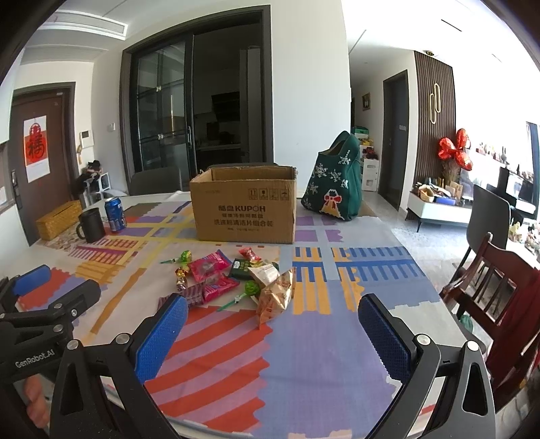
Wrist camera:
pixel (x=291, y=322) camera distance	27.7 centimetres
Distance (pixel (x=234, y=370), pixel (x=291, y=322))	10.8 centimetres
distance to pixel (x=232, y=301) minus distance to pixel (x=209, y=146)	-318.7 centimetres
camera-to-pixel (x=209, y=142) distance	351.5 centimetres
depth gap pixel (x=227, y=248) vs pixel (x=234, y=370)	25.1 centimetres
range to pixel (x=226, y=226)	46.1 centimetres
